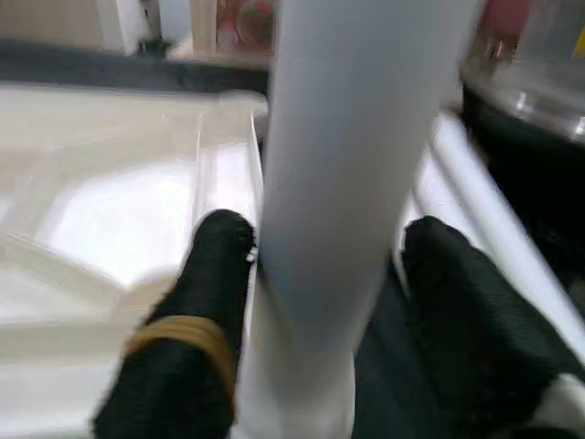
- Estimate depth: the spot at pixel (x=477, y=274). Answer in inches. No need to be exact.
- 3 in or so.
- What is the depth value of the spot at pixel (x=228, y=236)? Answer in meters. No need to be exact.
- The depth is 0.08 m.
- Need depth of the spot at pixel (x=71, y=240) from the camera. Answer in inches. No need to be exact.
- I'd say 9 in.
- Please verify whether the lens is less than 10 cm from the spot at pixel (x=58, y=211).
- No
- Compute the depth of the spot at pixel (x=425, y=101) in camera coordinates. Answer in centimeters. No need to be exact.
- I'd say 7 cm.
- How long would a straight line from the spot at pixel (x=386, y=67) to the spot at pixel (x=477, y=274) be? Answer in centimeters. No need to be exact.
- Roughly 4 cm.
